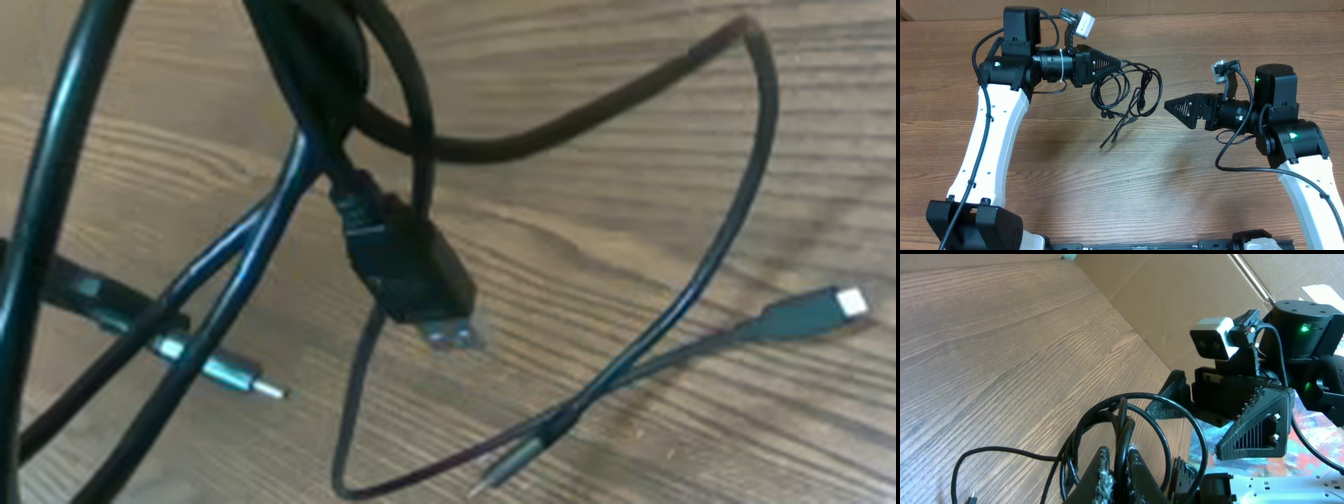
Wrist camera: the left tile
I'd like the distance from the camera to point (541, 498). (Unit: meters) Approximately 0.409 meters.
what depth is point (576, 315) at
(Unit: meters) Looks like 0.423 meters.
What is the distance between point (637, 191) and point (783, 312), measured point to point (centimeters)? About 7.2 centimeters apart.
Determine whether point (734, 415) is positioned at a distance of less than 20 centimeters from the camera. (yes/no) No
